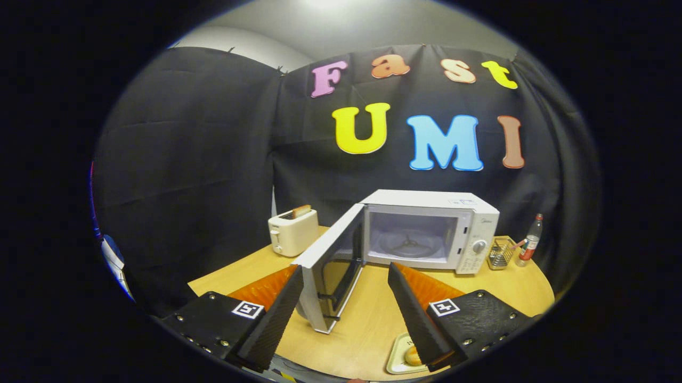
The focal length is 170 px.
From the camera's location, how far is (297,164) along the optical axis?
0.997 metres

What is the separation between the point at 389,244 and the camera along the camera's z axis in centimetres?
57.7

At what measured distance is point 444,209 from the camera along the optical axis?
405 millimetres

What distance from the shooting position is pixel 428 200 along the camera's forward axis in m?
0.489

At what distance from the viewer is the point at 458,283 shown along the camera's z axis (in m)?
0.371

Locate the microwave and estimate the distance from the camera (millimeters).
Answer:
[426,231], 615 millimeters

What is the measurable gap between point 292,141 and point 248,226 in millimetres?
644

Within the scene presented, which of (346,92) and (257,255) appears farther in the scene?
(346,92)

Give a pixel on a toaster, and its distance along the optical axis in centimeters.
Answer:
[293,231], 59.8 centimeters

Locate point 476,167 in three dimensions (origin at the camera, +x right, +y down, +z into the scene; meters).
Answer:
(0.602, -0.164, 0.629)

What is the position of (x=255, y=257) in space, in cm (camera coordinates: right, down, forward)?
(-35.5, 26.9, 58.4)

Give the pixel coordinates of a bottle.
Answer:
(530, 242)

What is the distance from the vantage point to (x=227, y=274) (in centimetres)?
43.9

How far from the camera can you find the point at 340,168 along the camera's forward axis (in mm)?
912

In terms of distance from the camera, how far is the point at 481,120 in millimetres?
558

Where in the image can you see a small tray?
(398, 357)

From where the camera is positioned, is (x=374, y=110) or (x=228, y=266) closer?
(x=228, y=266)

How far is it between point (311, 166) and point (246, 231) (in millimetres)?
588

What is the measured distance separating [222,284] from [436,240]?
75.6 centimetres

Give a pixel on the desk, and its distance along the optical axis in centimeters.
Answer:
(367, 319), 30.2 centimeters

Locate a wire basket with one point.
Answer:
(500, 254)

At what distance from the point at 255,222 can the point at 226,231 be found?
8.27 inches
